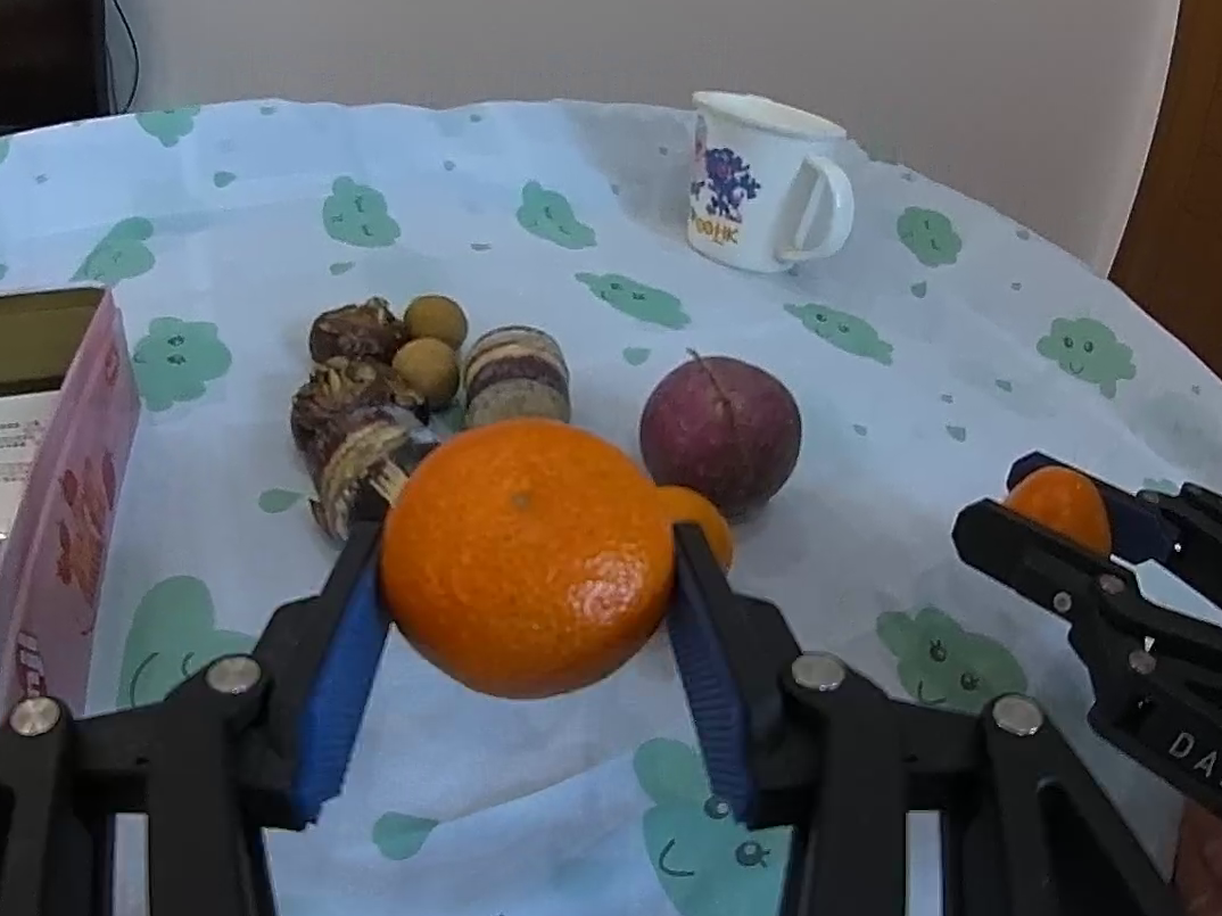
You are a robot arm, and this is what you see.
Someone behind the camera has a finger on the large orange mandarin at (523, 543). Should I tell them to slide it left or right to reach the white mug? right
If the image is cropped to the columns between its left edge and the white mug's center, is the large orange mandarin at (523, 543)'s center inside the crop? yes
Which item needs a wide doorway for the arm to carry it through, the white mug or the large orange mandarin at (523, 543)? the white mug
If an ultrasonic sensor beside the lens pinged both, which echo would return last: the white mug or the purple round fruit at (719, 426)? the white mug
